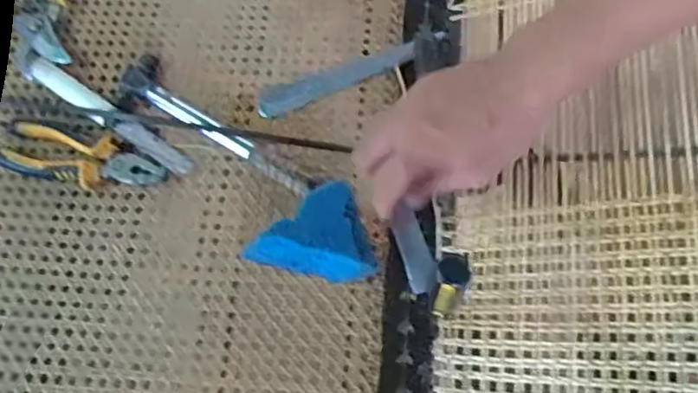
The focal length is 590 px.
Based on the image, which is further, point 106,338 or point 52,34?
point 52,34

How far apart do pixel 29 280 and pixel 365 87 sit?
1.121 feet

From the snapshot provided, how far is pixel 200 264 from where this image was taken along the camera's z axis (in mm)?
510

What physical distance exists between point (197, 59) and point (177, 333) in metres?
0.26

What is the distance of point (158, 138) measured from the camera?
546mm

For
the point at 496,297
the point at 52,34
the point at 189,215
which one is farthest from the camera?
the point at 52,34

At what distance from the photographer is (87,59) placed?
1.902 feet

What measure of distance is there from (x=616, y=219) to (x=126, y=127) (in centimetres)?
42.2

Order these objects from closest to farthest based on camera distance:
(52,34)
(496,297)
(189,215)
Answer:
1. (496,297)
2. (189,215)
3. (52,34)

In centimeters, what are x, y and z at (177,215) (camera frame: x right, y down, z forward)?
(-15.3, 1.7, 52.4)

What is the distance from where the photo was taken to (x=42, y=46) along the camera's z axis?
0.57 meters

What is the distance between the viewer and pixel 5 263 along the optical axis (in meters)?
0.52

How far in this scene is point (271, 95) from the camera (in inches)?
21.97

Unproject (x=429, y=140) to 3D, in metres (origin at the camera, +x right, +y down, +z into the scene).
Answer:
(0.054, -0.037, 0.391)

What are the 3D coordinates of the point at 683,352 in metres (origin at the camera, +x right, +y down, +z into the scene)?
(0.221, 0.103, 0.389)

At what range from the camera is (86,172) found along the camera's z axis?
52.8cm

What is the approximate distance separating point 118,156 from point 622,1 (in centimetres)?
42.0

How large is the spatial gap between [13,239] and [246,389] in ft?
0.82

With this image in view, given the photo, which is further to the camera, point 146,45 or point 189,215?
point 146,45

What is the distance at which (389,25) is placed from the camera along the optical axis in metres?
0.57

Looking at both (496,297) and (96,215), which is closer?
(496,297)

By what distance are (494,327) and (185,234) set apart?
0.893 feet

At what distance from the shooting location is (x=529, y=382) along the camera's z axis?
0.43 m
